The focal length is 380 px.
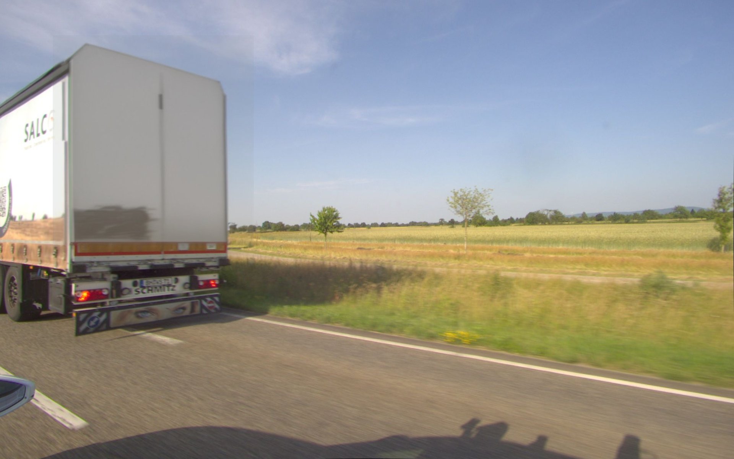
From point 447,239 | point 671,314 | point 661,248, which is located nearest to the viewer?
point 671,314

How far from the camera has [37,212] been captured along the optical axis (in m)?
5.95

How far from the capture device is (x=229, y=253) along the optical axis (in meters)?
7.23

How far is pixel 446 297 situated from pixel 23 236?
7760mm

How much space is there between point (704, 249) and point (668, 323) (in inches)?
1214

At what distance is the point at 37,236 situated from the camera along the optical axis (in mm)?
6001

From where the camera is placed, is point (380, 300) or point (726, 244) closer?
point (380, 300)

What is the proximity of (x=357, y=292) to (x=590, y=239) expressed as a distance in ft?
111

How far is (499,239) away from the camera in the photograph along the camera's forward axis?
4299 centimetres

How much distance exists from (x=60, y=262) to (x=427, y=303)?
21.6ft

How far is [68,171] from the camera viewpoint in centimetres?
534

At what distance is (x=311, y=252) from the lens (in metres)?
35.1

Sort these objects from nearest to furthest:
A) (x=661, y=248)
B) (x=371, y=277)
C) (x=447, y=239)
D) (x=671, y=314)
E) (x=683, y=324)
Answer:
1. (x=683, y=324)
2. (x=671, y=314)
3. (x=371, y=277)
4. (x=661, y=248)
5. (x=447, y=239)

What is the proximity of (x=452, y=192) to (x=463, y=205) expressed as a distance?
1.17 m

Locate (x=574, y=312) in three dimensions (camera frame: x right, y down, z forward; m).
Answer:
(4.20, 1.49, 7.64)

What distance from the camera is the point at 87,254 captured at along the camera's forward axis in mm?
5263

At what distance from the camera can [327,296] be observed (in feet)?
31.6

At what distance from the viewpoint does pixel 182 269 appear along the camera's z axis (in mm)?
7057

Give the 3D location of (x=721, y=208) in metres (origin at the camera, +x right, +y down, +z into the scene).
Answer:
(23.29, -1.79, 24.67)

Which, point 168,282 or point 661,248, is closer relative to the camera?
point 168,282

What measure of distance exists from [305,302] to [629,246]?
1357 inches

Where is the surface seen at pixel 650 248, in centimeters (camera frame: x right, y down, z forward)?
(2410, 100, 3198)
